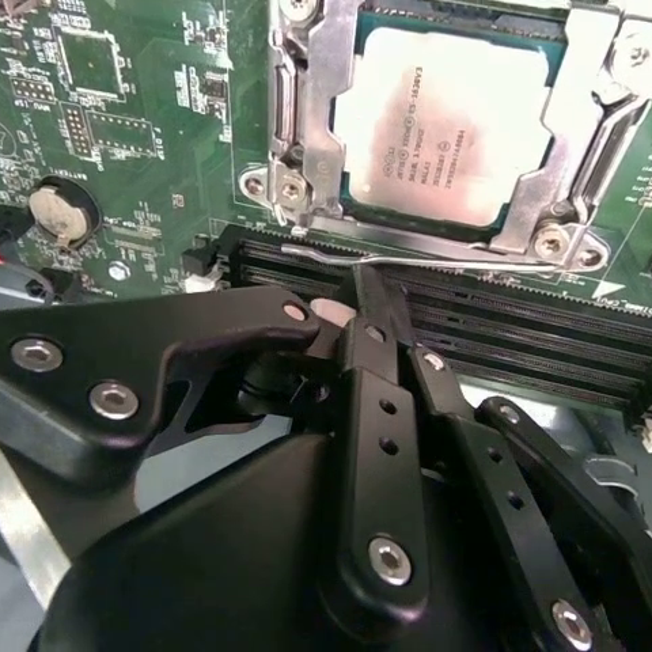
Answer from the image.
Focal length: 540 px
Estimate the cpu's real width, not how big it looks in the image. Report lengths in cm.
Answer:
4.9 centimeters
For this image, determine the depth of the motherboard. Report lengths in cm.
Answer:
15.8 centimeters
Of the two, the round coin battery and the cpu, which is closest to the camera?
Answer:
the cpu
